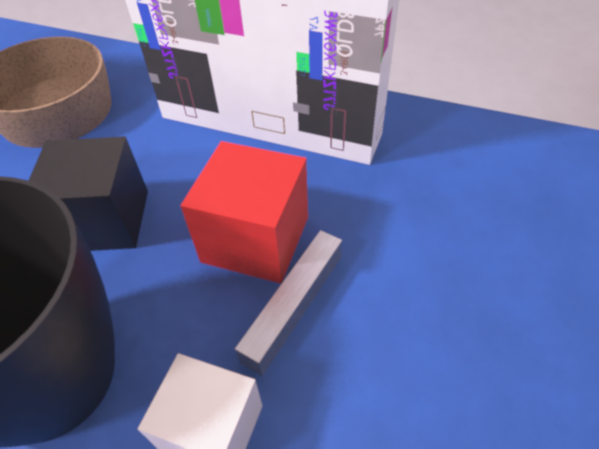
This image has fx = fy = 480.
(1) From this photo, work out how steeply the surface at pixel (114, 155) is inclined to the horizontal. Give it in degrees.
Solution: Around 0 deg
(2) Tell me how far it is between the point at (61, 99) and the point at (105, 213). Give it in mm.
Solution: Around 117 mm
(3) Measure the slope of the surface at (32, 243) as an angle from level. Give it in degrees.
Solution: Around 81 deg
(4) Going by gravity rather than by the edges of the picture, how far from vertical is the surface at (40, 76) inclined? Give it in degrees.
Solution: Around 12 deg
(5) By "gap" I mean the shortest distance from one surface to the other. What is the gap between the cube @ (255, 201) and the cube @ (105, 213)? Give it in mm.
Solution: Around 42 mm
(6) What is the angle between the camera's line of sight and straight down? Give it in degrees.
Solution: Around 39 deg
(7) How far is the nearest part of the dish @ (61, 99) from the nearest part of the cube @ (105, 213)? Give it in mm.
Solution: Around 53 mm
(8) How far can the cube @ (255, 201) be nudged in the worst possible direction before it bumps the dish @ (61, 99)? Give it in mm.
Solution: Around 132 mm
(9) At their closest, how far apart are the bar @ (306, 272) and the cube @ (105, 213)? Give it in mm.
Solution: Around 98 mm
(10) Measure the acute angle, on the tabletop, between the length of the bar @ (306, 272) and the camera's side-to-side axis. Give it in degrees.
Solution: Around 59 deg
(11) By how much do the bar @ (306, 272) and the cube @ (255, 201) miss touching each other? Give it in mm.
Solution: Around 7 mm
